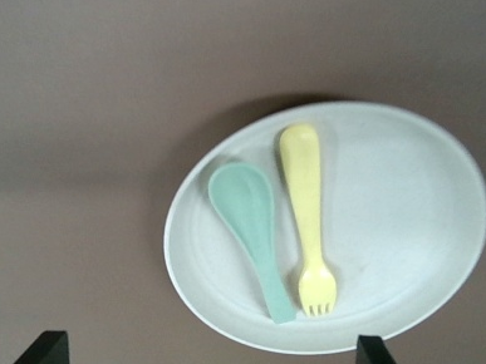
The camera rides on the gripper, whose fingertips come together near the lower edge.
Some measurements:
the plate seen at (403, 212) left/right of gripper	Right
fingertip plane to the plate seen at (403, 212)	155 millimetres
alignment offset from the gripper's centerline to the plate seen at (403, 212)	Right by 114 millimetres, up by 27 millimetres
